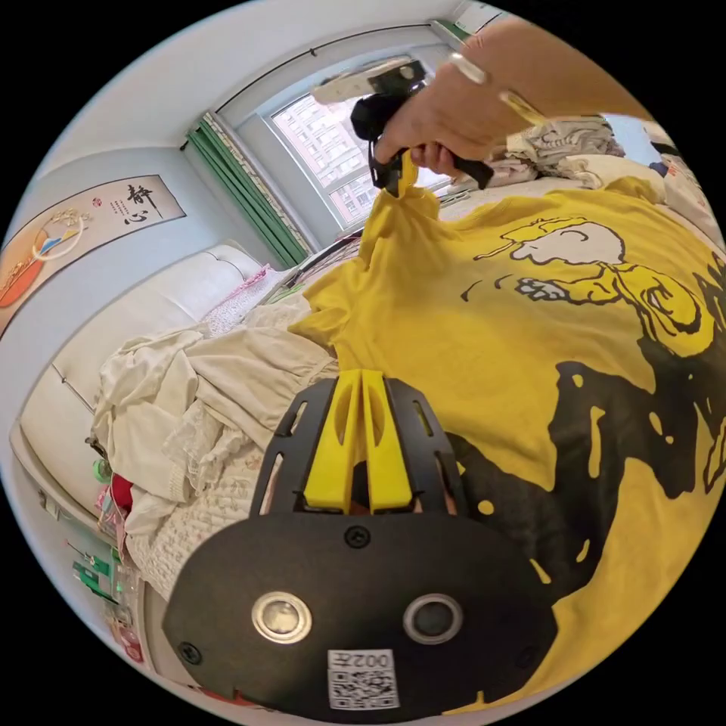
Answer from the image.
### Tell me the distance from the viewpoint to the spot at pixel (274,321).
About 33.0 cm

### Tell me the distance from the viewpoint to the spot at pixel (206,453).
About 17.0 cm

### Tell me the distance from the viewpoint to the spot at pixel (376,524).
About 4.8 cm

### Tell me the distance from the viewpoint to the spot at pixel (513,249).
About 19.2 cm

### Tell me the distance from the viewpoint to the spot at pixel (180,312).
About 83.0 cm

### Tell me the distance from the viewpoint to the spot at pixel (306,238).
About 190.9 cm

